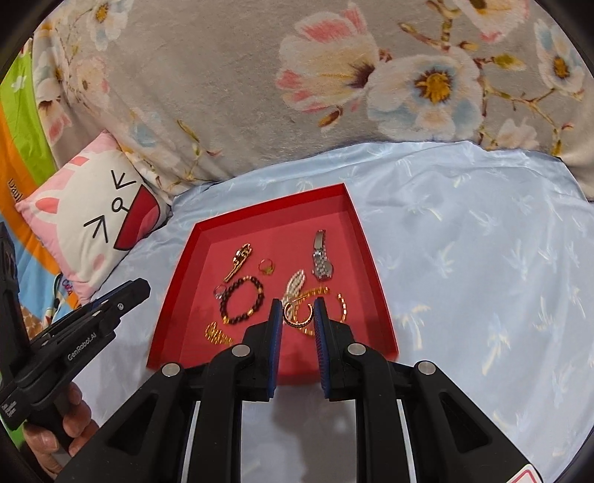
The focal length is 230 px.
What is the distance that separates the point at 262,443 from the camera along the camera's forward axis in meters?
0.151

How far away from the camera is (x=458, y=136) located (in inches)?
12.58

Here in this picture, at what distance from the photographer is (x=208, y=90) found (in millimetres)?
324

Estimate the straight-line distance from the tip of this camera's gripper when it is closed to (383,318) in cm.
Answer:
9.1

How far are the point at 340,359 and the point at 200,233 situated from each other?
33.5cm

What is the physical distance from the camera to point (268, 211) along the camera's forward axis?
13.24 inches

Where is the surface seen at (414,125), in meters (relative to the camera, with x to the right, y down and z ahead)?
(0.209, -0.223, 0.331)

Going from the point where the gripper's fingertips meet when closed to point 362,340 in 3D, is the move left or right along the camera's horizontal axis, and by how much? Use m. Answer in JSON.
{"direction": "right", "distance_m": 0.060}

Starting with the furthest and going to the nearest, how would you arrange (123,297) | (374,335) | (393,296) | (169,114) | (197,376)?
(169,114) → (393,296) → (374,335) → (123,297) → (197,376)

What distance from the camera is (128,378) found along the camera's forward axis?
21.9 cm

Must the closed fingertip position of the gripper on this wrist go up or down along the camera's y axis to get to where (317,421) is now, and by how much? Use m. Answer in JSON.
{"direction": "down", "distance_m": 0.112}

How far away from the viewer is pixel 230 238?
1.208ft

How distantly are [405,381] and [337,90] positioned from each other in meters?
0.394

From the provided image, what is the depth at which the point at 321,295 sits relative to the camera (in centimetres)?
25.0

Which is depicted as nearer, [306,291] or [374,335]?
[374,335]

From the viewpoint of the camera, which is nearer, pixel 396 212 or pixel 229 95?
pixel 396 212

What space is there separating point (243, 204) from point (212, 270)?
0.141 metres

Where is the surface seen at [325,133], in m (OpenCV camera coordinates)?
(0.049, -0.217, 0.388)

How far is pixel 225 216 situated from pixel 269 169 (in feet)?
0.525

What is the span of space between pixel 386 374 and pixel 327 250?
0.238 metres

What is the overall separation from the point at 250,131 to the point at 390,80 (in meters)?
0.277

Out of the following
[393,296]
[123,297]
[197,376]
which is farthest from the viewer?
[393,296]

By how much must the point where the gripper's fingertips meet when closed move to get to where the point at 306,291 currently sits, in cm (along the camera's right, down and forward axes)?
(0.7, 1.1, 12.6)

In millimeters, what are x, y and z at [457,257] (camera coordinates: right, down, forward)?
(186, 9, 223)

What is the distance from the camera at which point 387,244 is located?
0.897ft

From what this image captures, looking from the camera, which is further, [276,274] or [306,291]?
[276,274]

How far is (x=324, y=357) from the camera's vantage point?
0.076 m
